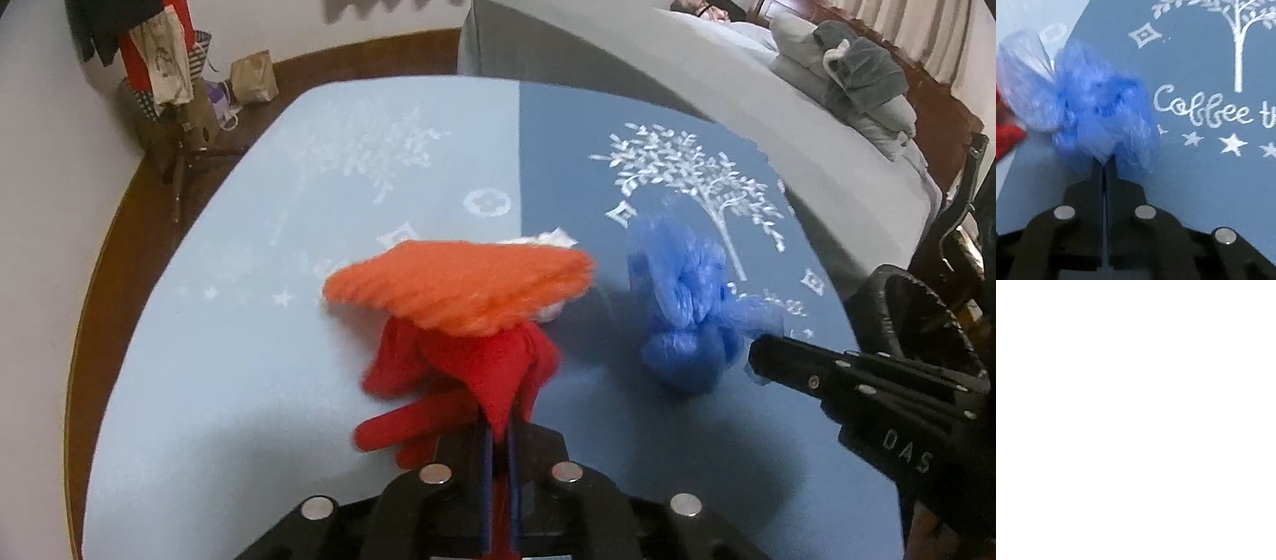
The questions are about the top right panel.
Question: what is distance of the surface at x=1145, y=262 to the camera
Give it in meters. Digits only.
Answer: 0.072

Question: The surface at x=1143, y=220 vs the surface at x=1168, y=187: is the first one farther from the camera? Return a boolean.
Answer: false

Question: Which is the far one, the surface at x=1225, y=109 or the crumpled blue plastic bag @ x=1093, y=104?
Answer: surface at x=1225, y=109

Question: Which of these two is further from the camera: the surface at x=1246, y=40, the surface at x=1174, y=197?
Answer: surface at x=1246, y=40

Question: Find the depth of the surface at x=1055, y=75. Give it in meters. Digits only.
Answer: 0.134

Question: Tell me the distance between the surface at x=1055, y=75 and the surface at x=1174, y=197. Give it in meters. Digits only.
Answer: 0.108

